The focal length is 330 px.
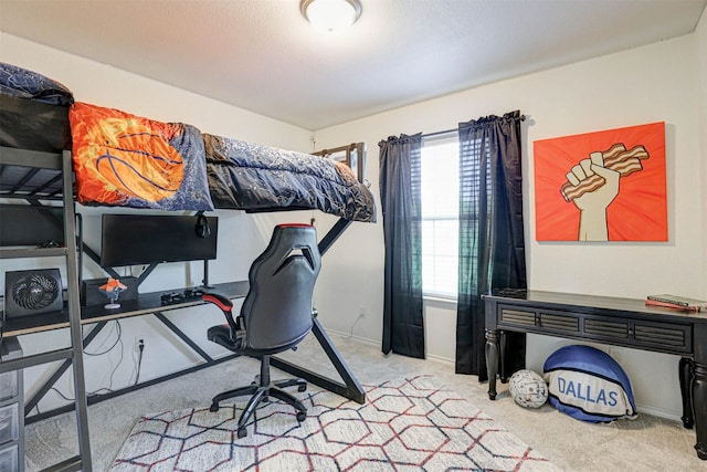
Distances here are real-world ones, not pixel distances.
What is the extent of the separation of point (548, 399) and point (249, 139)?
3561 millimetres

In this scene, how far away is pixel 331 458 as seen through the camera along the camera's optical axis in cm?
183

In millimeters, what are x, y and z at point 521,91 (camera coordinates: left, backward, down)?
(-1402, -2787, -1204)

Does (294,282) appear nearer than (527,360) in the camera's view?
Yes

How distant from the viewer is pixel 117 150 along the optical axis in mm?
1399

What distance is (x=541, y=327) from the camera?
230 centimetres

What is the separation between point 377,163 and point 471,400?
2.42 metres

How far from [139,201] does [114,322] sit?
1745mm

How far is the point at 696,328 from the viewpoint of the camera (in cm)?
184

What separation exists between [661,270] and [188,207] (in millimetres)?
2974

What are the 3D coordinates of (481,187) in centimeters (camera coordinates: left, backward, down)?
(-109, -287, -42)

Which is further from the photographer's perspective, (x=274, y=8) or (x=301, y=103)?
(x=301, y=103)

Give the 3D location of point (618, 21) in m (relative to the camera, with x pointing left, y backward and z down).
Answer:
(-1.62, -2.05, -1.31)

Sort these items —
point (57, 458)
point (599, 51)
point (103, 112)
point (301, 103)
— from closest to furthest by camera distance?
point (103, 112)
point (57, 458)
point (599, 51)
point (301, 103)

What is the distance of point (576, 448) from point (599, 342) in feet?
2.11

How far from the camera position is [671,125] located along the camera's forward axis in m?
2.24

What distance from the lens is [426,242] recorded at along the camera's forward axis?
11.1 ft

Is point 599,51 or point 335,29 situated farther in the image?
point 599,51

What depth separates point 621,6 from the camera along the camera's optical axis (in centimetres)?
191

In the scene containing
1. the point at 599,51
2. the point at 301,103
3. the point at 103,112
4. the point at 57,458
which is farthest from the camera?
the point at 301,103

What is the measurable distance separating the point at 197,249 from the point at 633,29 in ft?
11.7

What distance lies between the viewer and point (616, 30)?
215cm

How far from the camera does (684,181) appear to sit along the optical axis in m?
2.20
